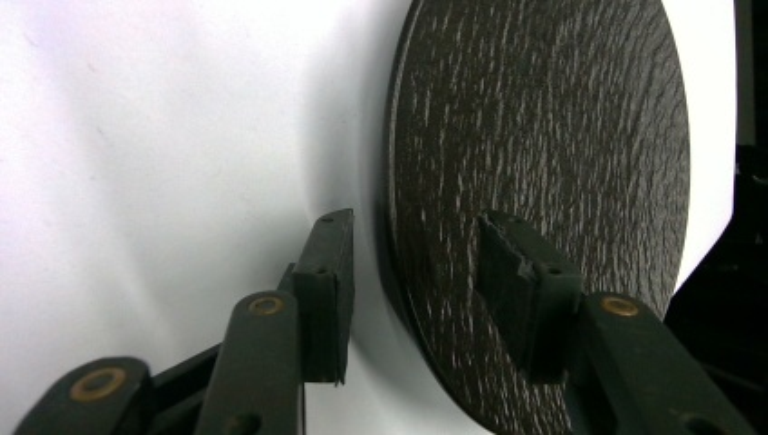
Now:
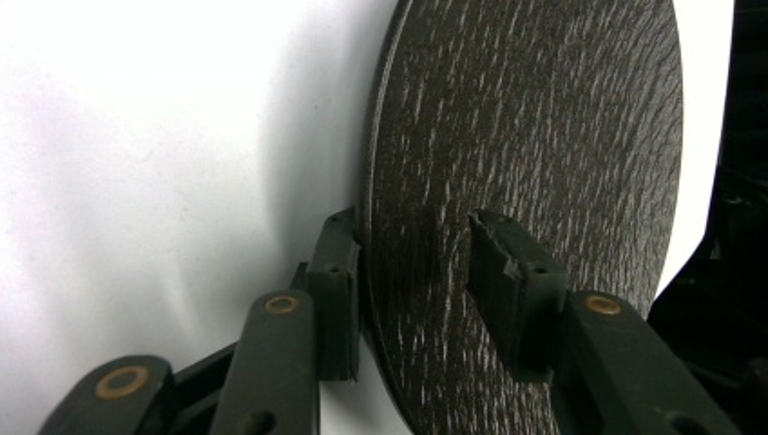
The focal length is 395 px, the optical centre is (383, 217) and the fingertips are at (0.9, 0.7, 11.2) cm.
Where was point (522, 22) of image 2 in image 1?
[514, 31]
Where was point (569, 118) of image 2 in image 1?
[570, 111]
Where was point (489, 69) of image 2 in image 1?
[488, 75]
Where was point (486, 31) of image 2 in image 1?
[481, 43]
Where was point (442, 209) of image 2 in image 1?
[457, 198]
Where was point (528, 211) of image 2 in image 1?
[538, 198]
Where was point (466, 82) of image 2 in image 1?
[467, 88]
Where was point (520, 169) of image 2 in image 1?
[527, 160]
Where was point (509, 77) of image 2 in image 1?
[507, 79]
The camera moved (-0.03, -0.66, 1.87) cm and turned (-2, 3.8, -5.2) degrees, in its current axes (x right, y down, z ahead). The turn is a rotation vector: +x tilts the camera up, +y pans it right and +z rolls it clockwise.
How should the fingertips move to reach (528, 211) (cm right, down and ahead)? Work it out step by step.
Same point in image 1: (538, 198)
Lens distortion: small
Without the rotation = (538, 198) rotated by (2, -3.8, 5.2) degrees = (510, 197)
Shift in x = 510 - 528 = -18 px
Pixels from centre = 510 - 383 = 127 px
Depth = (focal length * move right - pixels from centre * move ahead) / shift = (395 * (-0.03) - 127 * 1.87) / (-18) = (-11.85 - 237.49) / (-18) = -249.34 / (-18) = 13.9 cm
Right of the camera = (x - centre x) * depth / focal length = (528 - 383) * 13.9 / 395 = 5.1 cm
Down from the camera = (y - centre y) * depth / focal length = (211 - 217) * 13.9 / 395 = -0.2 cm
Offset = (right, down, depth) - fingertips = (5.1, -0.2, 13.9) - (0.9, 0.7, 11.2) = (4.2, -0.9, 2.7) cm
If I closed now, would that point be between the fingertips? no
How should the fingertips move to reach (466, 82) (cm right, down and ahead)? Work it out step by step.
Same point in image 1: (467, 88)
Lens distortion: small
Without the rotation = (467, 88) rotated by (2, -3.8, 5.2) degrees = (453, 81)
Shift in x = 453 - 466 = -13 px
Pixels from centre = 453 - 383 = 70 px
Depth = (focal length * move right - pixels from centre * move ahead) / shift = (395 * (-0.03) - 70 * 1.87) / (-13) = (-11.85 - 130.9) / (-13) = -142.75 / (-13) = 11.0 cm
Right of the camera = (x - centre x) * depth / focal length = (466 - 383) * 11.0 / 395 = 2.3 cm
Down from the camera = (y - centre y) * depth / focal length = (82 - 217) * 11.0 / 395 = -3.8 cm
Offset = (right, down, depth) - fingertips = (2.3, -3.8, 11.0) - (0.9, 0.7, 11.2) = (1.4, -4.5, -0.2) cm
If I closed now, would that point be between the fingertips? no
